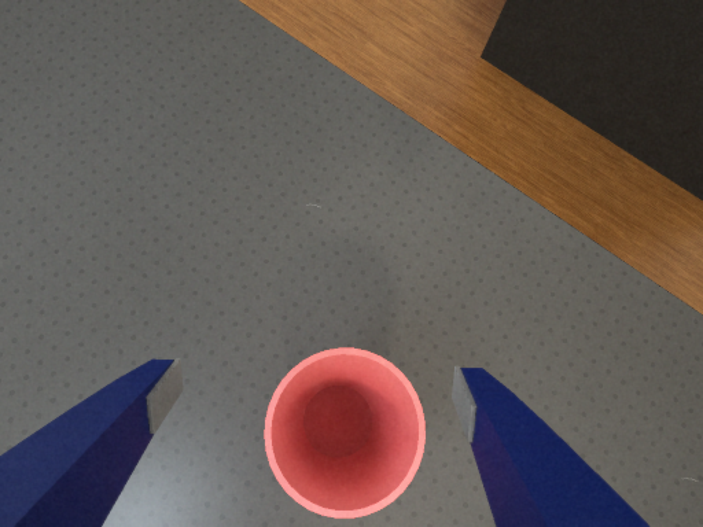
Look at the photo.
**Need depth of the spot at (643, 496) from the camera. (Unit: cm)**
I'd say 31.7 cm.

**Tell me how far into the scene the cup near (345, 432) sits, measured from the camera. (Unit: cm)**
31.2 cm or so.

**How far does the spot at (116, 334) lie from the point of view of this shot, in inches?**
Somewhere near 12.8 in.

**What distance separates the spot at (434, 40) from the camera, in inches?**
It's roughly 60.9 in from the lens.

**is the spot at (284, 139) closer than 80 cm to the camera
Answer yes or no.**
yes

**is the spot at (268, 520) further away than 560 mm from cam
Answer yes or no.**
no

